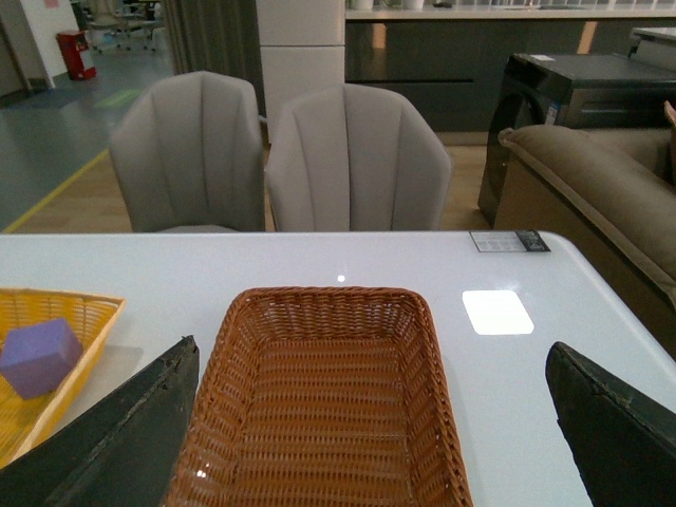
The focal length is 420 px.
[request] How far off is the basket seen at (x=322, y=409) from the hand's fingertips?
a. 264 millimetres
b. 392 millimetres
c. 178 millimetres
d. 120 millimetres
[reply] b
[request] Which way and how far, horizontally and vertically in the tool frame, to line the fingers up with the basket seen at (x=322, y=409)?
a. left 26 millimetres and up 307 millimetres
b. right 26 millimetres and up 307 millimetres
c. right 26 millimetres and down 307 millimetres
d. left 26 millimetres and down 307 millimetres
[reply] d
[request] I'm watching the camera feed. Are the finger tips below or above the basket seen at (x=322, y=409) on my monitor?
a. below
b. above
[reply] b
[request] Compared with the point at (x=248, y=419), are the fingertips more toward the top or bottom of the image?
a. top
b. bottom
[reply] a
